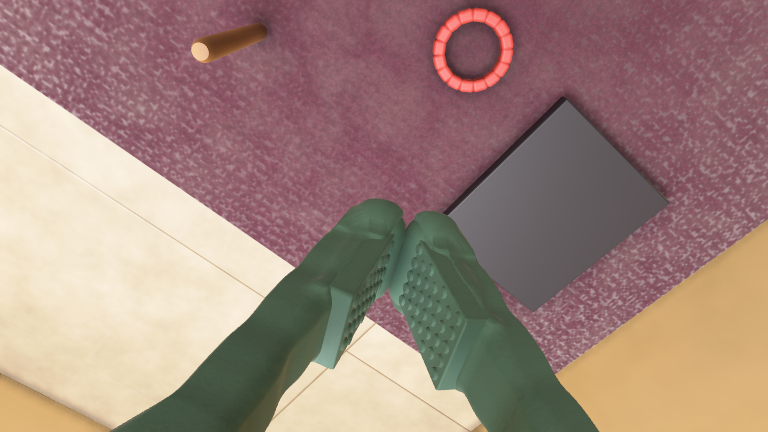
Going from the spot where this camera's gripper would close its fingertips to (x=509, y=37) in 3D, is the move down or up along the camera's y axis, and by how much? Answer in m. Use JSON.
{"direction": "up", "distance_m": 0.153}

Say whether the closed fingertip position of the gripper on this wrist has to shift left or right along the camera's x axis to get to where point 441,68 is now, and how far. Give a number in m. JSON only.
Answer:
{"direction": "right", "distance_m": 0.044}

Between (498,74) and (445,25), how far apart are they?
6.0 cm

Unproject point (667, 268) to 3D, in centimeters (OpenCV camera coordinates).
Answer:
(29.5, 5.5, 48.8)

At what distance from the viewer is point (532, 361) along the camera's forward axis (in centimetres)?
9.2

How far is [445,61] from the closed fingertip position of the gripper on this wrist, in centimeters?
29.3

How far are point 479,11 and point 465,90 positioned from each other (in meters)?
0.062

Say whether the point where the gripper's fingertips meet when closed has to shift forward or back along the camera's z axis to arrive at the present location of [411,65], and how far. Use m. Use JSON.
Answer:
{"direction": "forward", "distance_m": 0.267}

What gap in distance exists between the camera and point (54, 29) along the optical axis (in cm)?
39.3

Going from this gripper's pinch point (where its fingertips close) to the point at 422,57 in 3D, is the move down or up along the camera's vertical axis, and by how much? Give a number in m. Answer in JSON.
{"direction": "up", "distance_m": 0.144}

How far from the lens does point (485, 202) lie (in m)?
0.442

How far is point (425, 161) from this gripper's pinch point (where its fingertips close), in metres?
0.312

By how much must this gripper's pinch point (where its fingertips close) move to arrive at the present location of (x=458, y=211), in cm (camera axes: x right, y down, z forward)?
(6.7, -1.3, 31.1)

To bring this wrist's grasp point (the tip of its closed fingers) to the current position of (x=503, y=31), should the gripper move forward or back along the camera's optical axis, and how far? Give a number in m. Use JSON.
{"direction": "forward", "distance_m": 0.243}

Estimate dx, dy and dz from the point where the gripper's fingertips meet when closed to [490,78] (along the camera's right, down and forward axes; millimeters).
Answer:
(86, -124, 259)

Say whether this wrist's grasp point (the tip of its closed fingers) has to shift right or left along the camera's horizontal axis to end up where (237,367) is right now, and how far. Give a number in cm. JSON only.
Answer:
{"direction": "left", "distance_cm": 2.7}

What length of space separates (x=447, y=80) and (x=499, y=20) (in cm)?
6.1

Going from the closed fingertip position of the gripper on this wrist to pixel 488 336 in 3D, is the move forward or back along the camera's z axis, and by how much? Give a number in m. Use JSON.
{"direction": "back", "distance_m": 0.038}

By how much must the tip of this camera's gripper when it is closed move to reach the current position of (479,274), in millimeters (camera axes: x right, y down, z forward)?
(20, 6, -21)

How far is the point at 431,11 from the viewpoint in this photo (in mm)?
383
